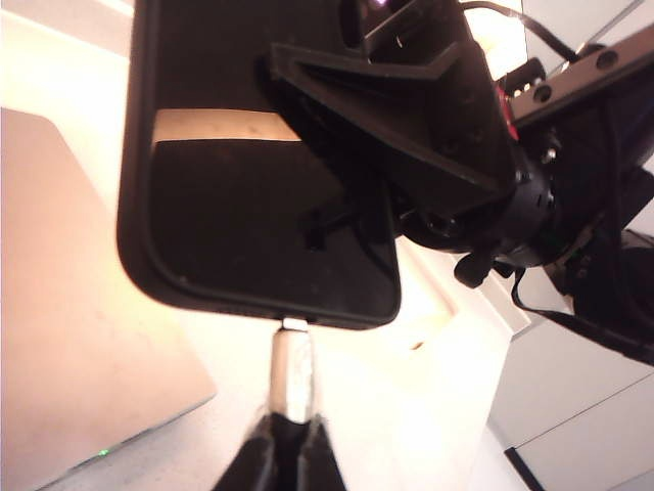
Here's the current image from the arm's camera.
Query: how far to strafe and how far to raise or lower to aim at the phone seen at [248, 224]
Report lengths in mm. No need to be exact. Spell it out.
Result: left by eleven millimetres, then up by thirty-three millimetres
